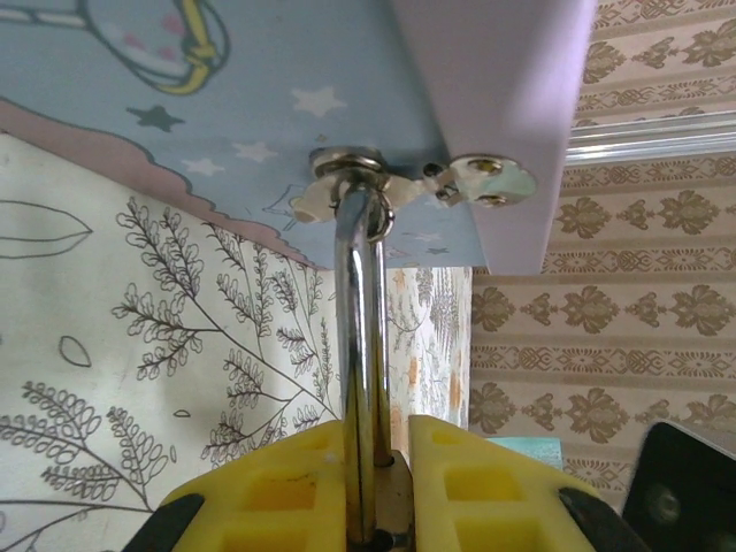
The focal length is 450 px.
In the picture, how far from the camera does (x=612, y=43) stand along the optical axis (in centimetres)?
53.2

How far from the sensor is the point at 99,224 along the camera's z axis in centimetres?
7.7

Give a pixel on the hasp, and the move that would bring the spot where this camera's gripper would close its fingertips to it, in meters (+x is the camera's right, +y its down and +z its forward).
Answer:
[346, 167], offset (-0.006, -0.052, -0.023)

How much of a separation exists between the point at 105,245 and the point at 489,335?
61.7 cm

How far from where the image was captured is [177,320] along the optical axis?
94mm

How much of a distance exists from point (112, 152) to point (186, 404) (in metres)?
0.055

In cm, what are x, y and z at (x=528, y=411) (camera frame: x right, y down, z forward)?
(21.0, 18.0, 59.8)

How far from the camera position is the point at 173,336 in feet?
0.306

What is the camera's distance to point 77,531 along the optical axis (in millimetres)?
72

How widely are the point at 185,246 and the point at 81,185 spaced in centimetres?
2.6

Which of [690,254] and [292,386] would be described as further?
[690,254]

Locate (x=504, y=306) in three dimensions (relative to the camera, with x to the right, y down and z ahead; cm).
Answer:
(19.4, 4.4, 65.7)

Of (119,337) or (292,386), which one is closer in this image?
(119,337)

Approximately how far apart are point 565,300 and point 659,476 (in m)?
0.548

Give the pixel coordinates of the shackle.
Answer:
(361, 323)

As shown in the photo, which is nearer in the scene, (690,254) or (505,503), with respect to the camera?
(505,503)

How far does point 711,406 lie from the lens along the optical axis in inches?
21.25

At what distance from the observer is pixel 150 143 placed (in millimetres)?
66

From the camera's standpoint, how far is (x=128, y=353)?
82mm
